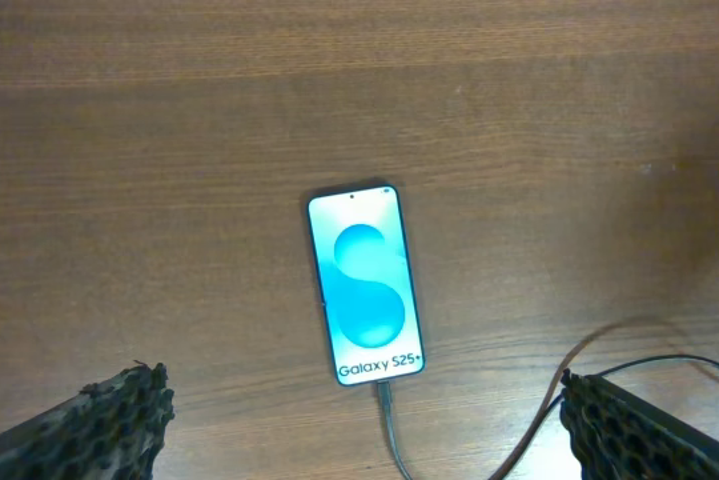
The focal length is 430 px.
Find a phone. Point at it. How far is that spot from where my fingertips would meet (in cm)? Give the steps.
Where the fingertips would meet: at (370, 394), depth ≈ 9.5 cm
Phone: at (354, 218), depth ≈ 35.2 cm
Forward = object depth - fingertip depth = 35.2 - 9.5 = 25.7 cm
Right of the fingertips ≈ -1.5 cm
Down from the fingertips ≈ -5.2 cm
Straight-line distance = √(forward² + right² + down²) = √(25.7² + (-1.5)² + (-5.2)²) = 26.3 cm
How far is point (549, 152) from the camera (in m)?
0.38
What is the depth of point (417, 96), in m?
0.36
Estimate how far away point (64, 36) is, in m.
0.34
